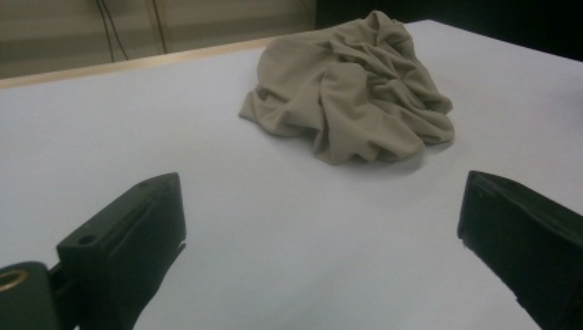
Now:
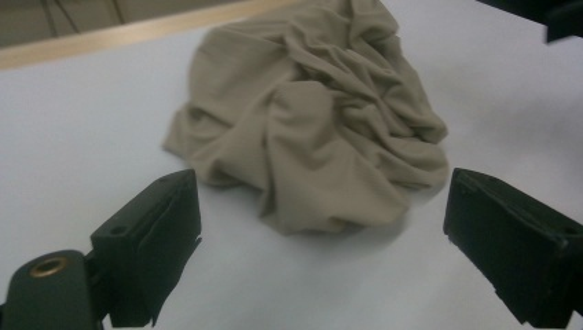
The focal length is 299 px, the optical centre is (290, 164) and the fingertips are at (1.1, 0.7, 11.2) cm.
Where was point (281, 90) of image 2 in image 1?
[330, 68]
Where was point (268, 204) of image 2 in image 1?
[322, 143]
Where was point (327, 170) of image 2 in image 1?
[364, 121]
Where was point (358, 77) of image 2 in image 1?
[384, 64]
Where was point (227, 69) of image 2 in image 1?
[286, 64]
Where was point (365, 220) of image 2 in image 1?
[393, 149]
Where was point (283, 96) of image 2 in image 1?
[332, 72]
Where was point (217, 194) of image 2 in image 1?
[282, 142]
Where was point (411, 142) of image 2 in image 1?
[425, 110]
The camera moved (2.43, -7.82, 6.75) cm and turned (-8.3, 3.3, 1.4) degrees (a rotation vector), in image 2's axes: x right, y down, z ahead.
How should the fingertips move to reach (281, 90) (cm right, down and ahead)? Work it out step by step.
Same point in image 1: (330, 68)
Lens distortion: small
Without the rotation = (330, 68) rotated by (8.3, -3.3, -1.4) degrees = (311, 17)
Disparity in y = 17 - 90 = -73 px
Pixels from centre = 17 - 164 = -147 px
Depth = (focal length * move down - pixels from centre * move ahead) / disparity = (299 * (-7.82) - (-147) * 6.75) / (-73) = (-2338.18 - (-992.25)) / (-73) = -1345.93 / (-73) = 18.4 cm
Right of the camera = (x - centre x) * depth / focal length = (281 - 290) * 18.4 / 299 = -0.6 cm
Down from the camera = (y - centre y) * depth / focal length = (90 - 164) * 18.4 / 299 = -4.6 cm
From the fingertips = (right, down, depth) - fingertips = (-0.6, -4.6, 18.4) - (1.1, 0.7, 11.2) = (-1.7, -5.3, 7.2) cm
Between the fingers? no
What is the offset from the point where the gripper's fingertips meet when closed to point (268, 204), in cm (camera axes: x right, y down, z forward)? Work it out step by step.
Same point in image 1: (322, 143)
Lens distortion: small
Without the rotation = (322, 143) rotated by (8.3, -3.3, -1.4) degrees = (304, 98)
Disparity in y = 98 - 204 = -106 px
Pixels from centre = 98 - 164 = -66 px
Depth = (focal length * move down - pixels from centre * move ahead) / disparity = (299 * (-7.82) - (-66) * 6.75) / (-106) = (-2338.18 - (-445.5)) / (-106) = -1892.68 / (-106) = 17.9 cm
Right of the camera = (x - centre x) * depth / focal length = (268 - 290) * 17.9 / 299 = -1.3 cm
Down from the camera = (y - centre y) * depth / focal length = (204 - 164) * 17.9 / 299 = 2.4 cm
From the fingertips = (right, down, depth) - fingertips = (-1.3, 2.4, 17.9) - (1.1, 0.7, 11.2) = (-2.4, 1.7, 6.7) cm
Between the fingers? no
